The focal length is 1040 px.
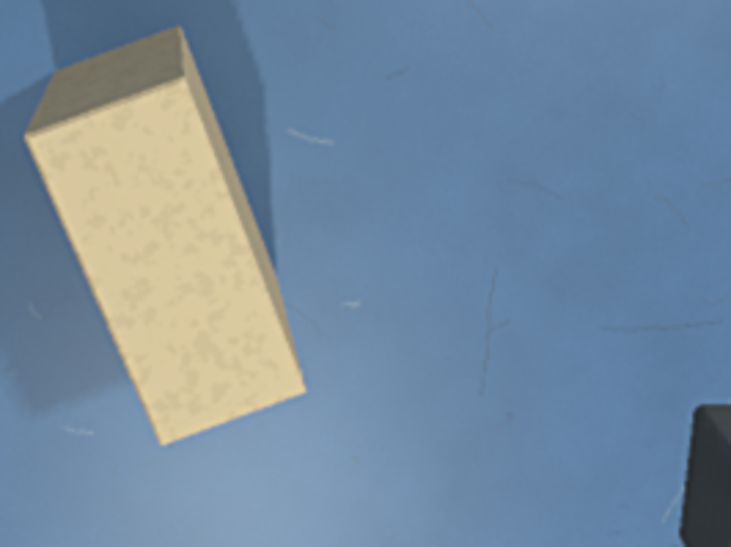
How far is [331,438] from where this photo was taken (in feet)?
0.962

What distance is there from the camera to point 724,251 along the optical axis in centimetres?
29.3

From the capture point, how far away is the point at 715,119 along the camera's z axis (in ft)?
0.909

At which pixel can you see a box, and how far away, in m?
(166, 235), 0.199 m

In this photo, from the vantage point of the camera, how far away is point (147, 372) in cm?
21.0

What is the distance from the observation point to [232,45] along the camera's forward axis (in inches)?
9.68

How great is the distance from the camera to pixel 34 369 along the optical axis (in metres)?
0.270
